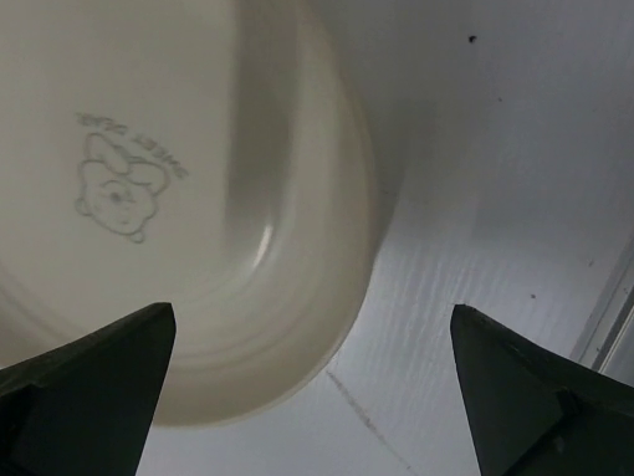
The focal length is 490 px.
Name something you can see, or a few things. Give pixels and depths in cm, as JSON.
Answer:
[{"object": "cream plate", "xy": [144, 173], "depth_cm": 18.4}]

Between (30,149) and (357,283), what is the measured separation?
0.444ft

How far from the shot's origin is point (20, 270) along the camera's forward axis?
21.3 centimetres

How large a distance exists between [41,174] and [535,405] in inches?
7.51

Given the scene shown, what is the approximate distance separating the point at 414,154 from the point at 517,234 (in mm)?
45

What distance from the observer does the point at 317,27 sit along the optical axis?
15.3cm

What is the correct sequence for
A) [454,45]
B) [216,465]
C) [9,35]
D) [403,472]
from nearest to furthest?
[454,45] → [9,35] → [403,472] → [216,465]

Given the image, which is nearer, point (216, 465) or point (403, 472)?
point (403, 472)

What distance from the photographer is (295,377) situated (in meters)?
0.183

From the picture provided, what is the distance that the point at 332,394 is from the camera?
21.0 cm

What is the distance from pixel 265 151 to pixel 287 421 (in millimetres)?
126

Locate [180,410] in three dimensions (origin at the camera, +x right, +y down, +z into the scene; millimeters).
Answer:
(-58, 73, 206)

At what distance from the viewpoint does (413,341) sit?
19.2cm

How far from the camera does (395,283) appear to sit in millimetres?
183

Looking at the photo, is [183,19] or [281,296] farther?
[281,296]

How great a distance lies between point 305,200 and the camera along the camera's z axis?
17.4cm

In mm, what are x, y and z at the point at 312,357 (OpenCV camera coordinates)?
(-2, 44, 180)

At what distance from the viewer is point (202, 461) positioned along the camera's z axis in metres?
0.245
